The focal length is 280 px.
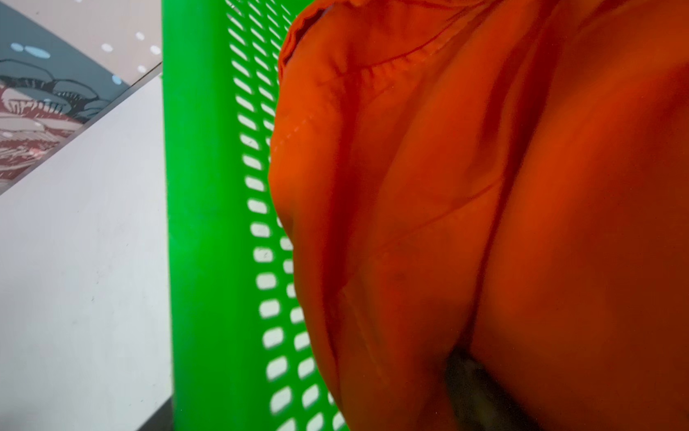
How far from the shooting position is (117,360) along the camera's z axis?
213mm

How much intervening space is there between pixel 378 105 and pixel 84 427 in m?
0.308

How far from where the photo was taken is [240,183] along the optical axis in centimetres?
8.0

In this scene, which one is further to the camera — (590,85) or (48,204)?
(48,204)

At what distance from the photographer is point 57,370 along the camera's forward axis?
23.6 centimetres

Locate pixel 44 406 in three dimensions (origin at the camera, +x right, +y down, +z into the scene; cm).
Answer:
(-25.6, 15.2, 23.5)

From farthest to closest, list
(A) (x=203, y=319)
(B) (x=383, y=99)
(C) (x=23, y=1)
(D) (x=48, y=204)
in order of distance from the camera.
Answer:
(D) (x=48, y=204) > (C) (x=23, y=1) > (B) (x=383, y=99) > (A) (x=203, y=319)

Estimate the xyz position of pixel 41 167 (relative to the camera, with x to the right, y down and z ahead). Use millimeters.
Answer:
(-345, -51, 305)

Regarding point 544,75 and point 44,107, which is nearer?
point 544,75

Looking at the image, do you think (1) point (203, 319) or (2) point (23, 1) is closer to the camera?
(1) point (203, 319)

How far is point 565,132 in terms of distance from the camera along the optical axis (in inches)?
2.92

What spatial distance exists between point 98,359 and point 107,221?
107 mm

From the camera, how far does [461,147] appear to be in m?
0.085

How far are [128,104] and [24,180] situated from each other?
0.597 feet

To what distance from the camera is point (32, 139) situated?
0.327 metres

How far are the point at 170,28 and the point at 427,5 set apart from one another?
0.087 metres

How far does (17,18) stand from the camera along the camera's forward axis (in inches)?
8.92

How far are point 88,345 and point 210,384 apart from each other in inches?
9.98

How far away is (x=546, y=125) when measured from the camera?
7.8cm

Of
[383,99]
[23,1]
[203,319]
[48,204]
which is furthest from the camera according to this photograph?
[48,204]

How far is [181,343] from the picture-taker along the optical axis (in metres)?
0.066

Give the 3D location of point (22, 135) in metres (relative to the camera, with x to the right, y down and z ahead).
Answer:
(-0.384, -0.090, 0.318)
